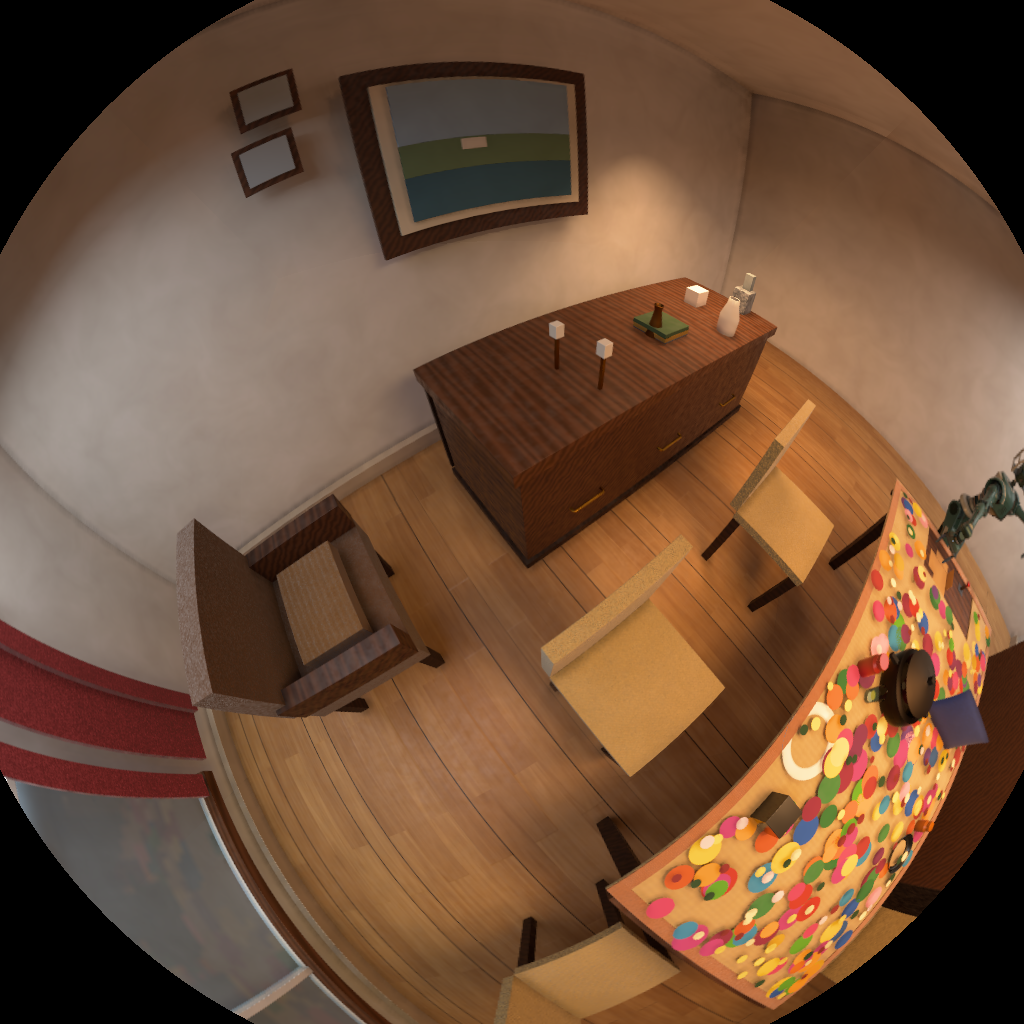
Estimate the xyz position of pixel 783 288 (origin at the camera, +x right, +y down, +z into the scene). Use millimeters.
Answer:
(3009, -2477, 2405)

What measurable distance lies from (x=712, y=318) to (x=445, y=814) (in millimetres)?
3145

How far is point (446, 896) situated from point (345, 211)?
333.9 centimetres

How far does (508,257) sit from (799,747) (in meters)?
2.670

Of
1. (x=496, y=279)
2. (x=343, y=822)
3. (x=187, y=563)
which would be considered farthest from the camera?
(x=496, y=279)

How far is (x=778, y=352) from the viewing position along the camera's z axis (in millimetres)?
2891

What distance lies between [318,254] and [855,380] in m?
4.773

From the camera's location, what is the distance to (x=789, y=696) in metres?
1.282

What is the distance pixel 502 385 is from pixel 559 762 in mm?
1731

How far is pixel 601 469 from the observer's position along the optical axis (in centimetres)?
157.0

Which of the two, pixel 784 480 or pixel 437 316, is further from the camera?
pixel 437 316

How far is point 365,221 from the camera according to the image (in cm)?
112.8

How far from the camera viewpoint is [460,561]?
1.916 metres

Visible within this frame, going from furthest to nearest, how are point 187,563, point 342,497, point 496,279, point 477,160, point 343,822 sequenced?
point 342,497, point 496,279, point 343,822, point 477,160, point 187,563

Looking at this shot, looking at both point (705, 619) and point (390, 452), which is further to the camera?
point (390, 452)

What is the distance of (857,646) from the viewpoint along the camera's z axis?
715 millimetres

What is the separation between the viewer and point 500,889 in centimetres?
94.7

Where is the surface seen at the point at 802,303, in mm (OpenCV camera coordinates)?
(3166, -2272, 2313)

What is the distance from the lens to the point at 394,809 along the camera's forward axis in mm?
1206

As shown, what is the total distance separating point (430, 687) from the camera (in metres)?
1.557

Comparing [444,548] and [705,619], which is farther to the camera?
[444,548]

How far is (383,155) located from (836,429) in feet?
13.198

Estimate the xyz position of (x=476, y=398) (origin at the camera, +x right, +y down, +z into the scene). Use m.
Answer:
(-0.145, -0.464, 1.356)
